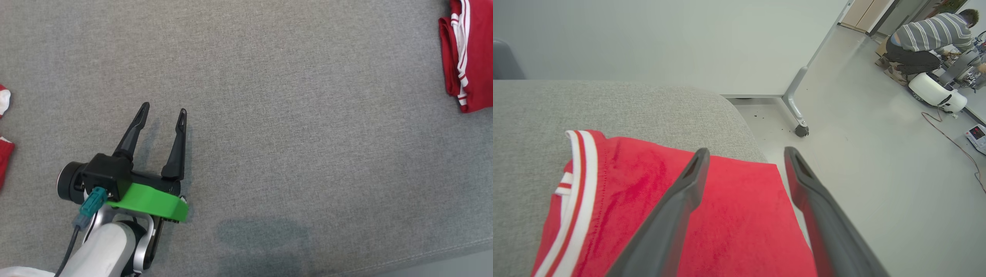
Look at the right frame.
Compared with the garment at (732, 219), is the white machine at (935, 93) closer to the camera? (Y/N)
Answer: N
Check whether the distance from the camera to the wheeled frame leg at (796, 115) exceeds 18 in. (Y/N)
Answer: Y
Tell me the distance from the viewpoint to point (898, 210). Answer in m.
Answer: 0.812 m
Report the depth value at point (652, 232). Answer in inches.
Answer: 2.5 in
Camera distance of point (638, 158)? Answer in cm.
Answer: 15.5 cm
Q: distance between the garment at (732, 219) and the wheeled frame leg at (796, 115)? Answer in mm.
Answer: 819 mm
